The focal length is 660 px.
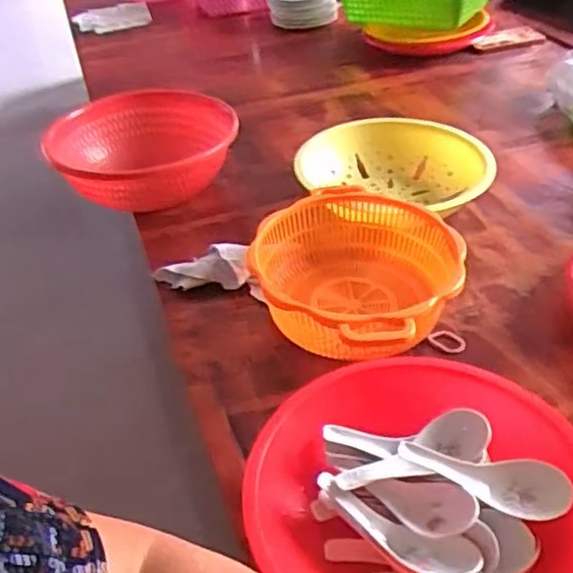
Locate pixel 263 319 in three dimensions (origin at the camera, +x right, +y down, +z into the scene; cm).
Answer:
(-2.6, 3.7, 74.3)

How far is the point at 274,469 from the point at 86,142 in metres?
0.662

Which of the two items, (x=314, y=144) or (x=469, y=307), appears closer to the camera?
(x=469, y=307)

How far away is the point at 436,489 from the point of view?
19.87 inches

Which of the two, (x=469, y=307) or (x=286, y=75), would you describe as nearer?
(x=469, y=307)

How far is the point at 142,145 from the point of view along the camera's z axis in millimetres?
1044

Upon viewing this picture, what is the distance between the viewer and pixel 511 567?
0.458 m

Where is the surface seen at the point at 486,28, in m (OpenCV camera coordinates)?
(0.398, -0.513, 1.326)

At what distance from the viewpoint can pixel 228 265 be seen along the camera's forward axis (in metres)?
0.773

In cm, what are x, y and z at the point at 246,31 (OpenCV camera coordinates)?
(-9.6, -61.2, 159.8)

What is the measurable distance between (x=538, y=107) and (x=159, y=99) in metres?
0.656

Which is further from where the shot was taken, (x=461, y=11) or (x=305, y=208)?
(x=461, y=11)

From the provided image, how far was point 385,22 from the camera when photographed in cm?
134.3

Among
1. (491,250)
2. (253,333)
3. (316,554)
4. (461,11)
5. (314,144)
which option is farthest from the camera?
(461,11)

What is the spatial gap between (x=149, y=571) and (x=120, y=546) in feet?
0.069

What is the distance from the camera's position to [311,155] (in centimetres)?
93.9

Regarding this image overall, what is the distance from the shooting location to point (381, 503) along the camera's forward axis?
0.511 metres

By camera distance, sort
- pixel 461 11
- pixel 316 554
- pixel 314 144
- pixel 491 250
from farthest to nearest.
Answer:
pixel 461 11, pixel 314 144, pixel 491 250, pixel 316 554

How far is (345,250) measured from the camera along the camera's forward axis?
0.809m

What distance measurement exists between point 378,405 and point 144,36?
132.7 cm

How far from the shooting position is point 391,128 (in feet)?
3.157

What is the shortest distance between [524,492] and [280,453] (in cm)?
18.6

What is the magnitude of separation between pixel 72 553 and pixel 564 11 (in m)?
1.521
